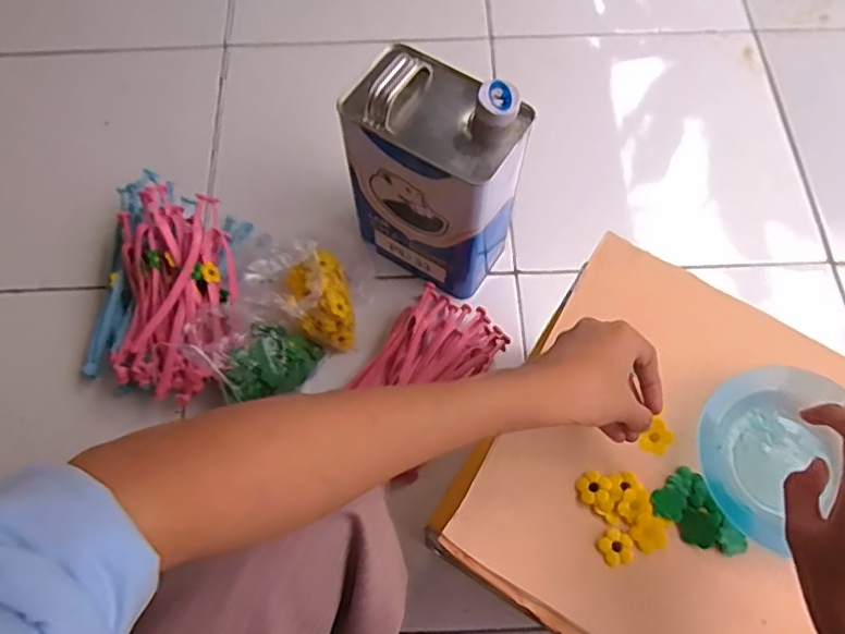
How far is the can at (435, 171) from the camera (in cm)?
67.3
